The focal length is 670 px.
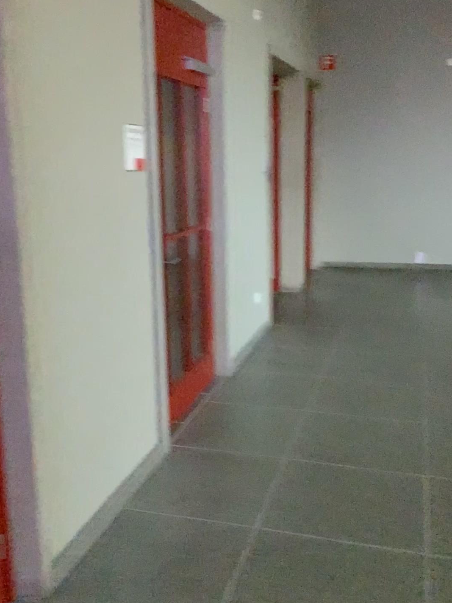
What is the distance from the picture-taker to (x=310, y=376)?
4.81 m

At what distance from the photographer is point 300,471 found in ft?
11.1

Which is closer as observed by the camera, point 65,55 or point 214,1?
point 65,55

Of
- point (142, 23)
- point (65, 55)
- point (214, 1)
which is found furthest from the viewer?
point (214, 1)

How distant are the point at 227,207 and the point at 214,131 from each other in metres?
0.56

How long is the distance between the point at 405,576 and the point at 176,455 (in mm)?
1389

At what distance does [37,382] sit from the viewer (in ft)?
7.85

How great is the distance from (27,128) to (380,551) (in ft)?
6.82

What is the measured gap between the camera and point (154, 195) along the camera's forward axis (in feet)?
10.8

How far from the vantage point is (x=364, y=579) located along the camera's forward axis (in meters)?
2.55

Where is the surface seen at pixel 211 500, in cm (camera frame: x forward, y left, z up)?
(312, 7, -91)

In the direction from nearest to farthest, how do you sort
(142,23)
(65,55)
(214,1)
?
(65,55)
(142,23)
(214,1)

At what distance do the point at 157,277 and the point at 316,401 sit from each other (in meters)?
1.51

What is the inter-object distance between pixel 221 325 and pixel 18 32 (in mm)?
2885

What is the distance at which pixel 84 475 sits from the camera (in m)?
2.76

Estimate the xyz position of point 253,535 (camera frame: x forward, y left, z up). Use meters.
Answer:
(2.84, -0.11, -0.97)

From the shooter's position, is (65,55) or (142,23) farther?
(142,23)

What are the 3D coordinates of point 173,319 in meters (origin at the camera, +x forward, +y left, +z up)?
(3.93, 0.30, -0.10)

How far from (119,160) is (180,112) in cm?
108

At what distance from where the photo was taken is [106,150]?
2.84 metres

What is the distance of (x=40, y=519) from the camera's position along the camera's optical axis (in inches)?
96.2

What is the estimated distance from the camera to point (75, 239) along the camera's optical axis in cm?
261
